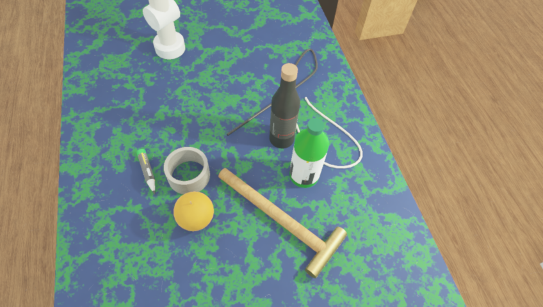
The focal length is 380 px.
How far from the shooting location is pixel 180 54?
1026 millimetres

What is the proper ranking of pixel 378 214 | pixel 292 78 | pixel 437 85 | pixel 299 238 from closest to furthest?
1. pixel 292 78
2. pixel 299 238
3. pixel 378 214
4. pixel 437 85

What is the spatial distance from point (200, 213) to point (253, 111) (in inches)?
12.68

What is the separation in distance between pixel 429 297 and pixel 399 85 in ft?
5.471

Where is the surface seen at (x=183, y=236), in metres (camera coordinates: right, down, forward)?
(-0.179, 0.168, 0.770)

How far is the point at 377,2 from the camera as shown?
2147 mm

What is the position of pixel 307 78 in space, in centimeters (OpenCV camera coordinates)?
(9.4, -19.7, 100.0)

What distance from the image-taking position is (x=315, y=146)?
2.342 ft

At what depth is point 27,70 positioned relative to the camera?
7.012ft

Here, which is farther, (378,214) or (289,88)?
(378,214)

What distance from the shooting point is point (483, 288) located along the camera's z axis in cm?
160.8

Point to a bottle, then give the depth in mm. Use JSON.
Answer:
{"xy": [308, 154], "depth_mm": 723}

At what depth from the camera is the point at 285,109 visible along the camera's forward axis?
76.7cm

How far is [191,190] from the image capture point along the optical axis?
80.5 centimetres

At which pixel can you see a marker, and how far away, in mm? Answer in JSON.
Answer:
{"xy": [146, 169], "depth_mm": 826}

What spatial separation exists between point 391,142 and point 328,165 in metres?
1.221

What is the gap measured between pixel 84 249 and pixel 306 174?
0.465m

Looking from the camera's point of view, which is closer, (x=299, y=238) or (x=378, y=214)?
(x=299, y=238)

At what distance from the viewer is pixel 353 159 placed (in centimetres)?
88.2
